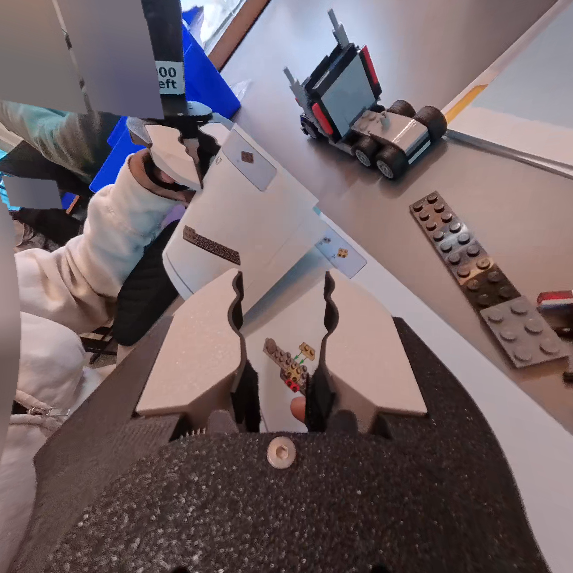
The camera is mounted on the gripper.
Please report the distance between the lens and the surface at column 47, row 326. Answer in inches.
~11 in
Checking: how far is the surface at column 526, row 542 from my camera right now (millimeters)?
~43 mm
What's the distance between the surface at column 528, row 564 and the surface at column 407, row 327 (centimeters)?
~6 cm
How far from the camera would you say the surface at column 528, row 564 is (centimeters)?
~4 cm
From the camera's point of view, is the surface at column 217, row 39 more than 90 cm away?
no
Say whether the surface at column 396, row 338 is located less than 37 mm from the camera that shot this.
no
